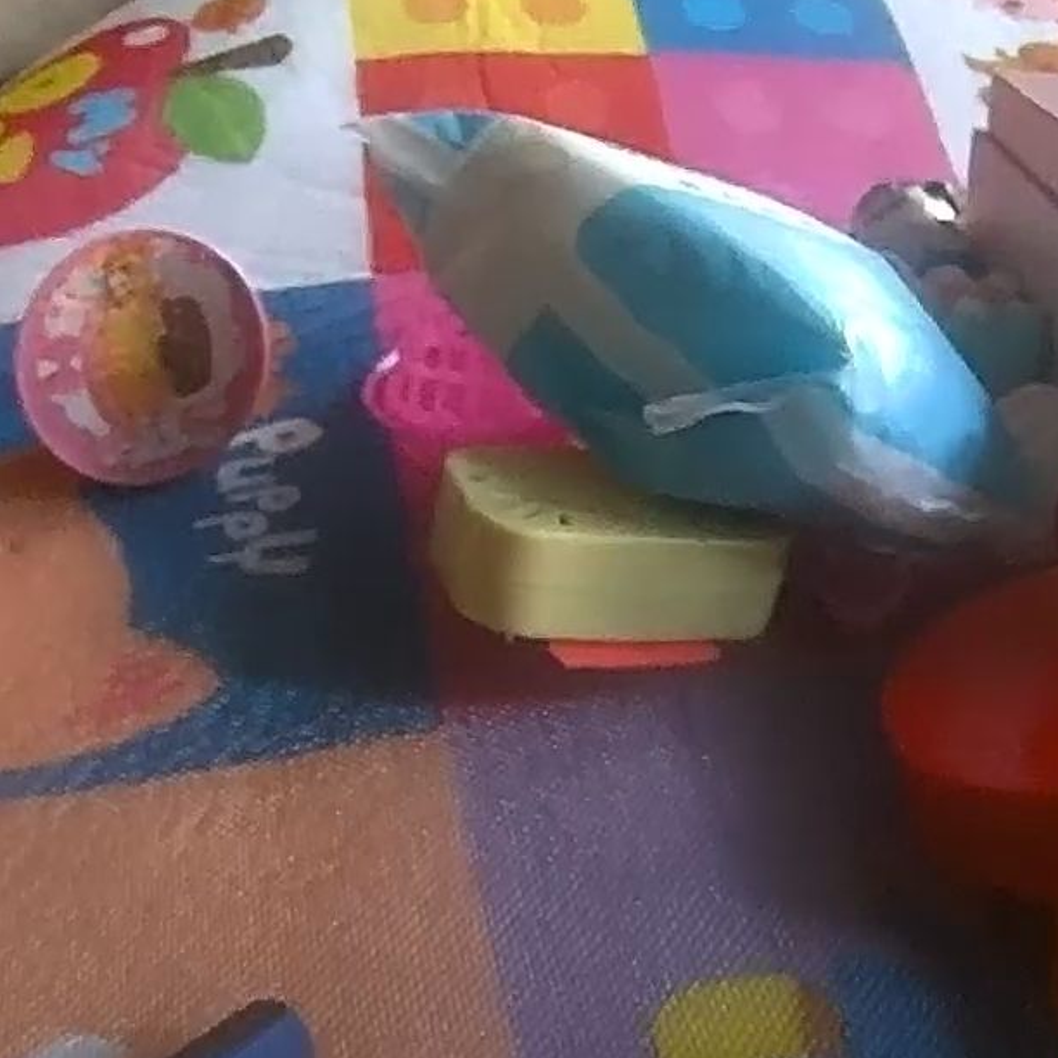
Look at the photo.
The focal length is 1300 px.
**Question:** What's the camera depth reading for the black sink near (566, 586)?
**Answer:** This image doesn't seem to have a black sink in it.

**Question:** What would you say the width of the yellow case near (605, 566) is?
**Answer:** Something like 2.8 cm.

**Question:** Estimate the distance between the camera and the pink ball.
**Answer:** Its depth is about 24.7 cm.

